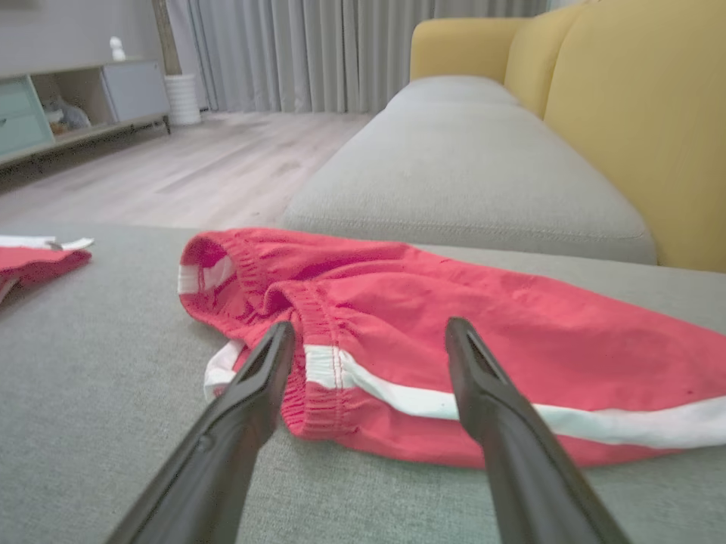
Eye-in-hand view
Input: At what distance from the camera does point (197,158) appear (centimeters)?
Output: It's 217.7 centimeters away.
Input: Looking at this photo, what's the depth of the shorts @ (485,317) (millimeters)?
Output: About 212 millimeters from the camera.
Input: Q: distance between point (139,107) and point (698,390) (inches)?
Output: The distance is about 118.3 inches.
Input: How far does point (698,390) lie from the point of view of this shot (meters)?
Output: It's 0.185 meters away.
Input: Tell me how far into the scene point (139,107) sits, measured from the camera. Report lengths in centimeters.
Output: The depth is 246.3 centimeters.
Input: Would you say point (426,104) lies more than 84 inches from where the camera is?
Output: No
